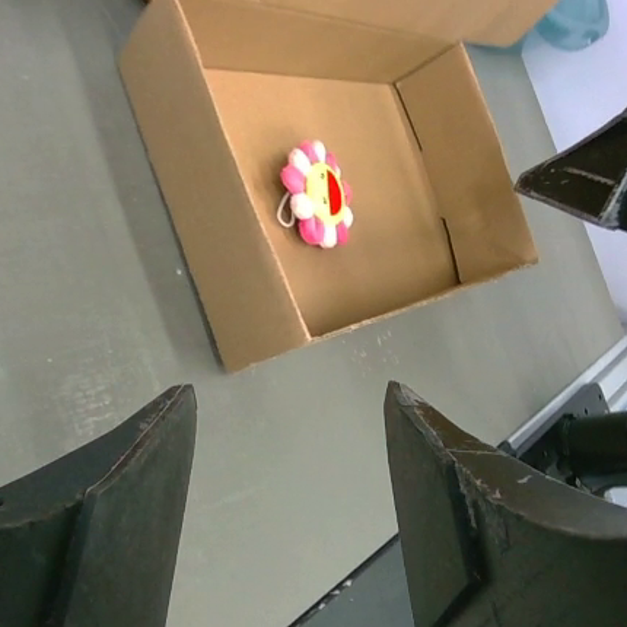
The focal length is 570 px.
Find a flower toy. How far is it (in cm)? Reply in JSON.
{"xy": [311, 177], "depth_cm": 34.7}
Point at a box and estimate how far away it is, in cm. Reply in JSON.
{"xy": [242, 67], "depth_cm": 35.9}
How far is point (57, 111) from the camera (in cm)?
27.6
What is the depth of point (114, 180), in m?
0.288
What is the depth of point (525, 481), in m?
0.083
